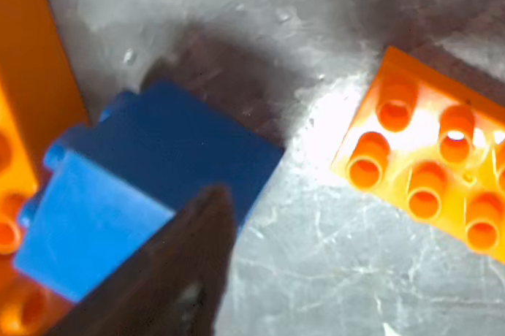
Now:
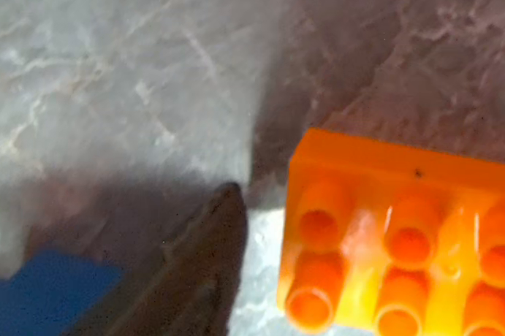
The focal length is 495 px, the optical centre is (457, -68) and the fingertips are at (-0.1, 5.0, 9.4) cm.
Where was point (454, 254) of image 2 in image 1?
[476, 166]
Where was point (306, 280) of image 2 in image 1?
[369, 151]
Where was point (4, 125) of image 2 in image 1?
out of view
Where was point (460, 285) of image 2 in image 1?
[469, 191]
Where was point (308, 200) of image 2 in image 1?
[387, 95]
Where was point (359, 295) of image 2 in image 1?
[396, 176]
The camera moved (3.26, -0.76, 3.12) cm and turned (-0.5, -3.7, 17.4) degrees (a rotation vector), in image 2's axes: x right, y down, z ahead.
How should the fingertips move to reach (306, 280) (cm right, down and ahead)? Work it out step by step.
In image 1: (369, 151)
Lens distortion: small
Corrected for the turn = (369, 151) rotated by (0.5, 3.7, -17.4) degrees = (469, 156)
Disparity in x = 469 − 306 = 163 px
Pixels from centre = 469 − 457 = 12 px
Depth = (focal length × move right − pixels from centre × move ahead) / disparity = (495 × 3.26 − 12 × 3.12) / 163 = (1613.7 − 37.44) / 163 = 1576.26 / 163 = 9.7 cm
Right of the camera ≈ -2.9 cm
Down from the camera ≈ 6.4 cm
From the fingertips = (right, down, depth) − fingertips = (-2.9, 6.4, 9.7) − (-0.1, 5.0, 9.4) = (-2.8, 1.4, 0.3) cm
Is that point where the fingertips would close? maybe
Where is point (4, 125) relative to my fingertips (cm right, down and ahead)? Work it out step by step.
In image 1: out of view, so can't triangulate
Depth by eye ≈ 10.1 cm
Right of the camera ≈ -9.3 cm
Down from the camera ≈ 3.7 cm
From the fingertips = (right, down, depth) − fingertips = (-9.3, 3.7, 10.1) − (-0.1, 5.0, 9.4) = (-9.2, -1.3, 0.7) cm
Is that point where the fingertips would close? no
